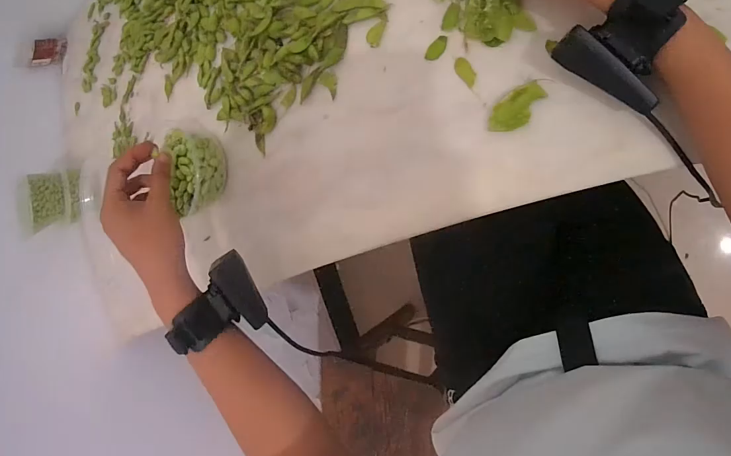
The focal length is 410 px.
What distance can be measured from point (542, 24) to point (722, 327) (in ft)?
1.007

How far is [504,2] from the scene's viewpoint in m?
0.257

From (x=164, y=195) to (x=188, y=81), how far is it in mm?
184

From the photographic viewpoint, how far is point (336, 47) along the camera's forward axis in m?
0.330

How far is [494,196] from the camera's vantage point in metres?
0.294

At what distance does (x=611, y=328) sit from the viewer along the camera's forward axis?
302mm

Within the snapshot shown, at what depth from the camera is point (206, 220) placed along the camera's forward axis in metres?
0.457

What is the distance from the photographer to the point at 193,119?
436 millimetres

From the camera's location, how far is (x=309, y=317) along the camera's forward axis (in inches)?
44.40

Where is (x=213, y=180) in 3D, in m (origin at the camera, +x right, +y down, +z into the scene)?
(-0.157, -0.054, 0.401)

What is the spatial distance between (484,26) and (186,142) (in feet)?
0.980

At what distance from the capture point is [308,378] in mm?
1071

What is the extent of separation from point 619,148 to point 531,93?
72 mm

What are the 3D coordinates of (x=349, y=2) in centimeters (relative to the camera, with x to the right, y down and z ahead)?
(-2.0, -19.8, 31.7)

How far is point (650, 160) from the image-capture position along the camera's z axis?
229mm

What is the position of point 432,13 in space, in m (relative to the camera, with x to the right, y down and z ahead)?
(0.045, -0.173, 0.288)
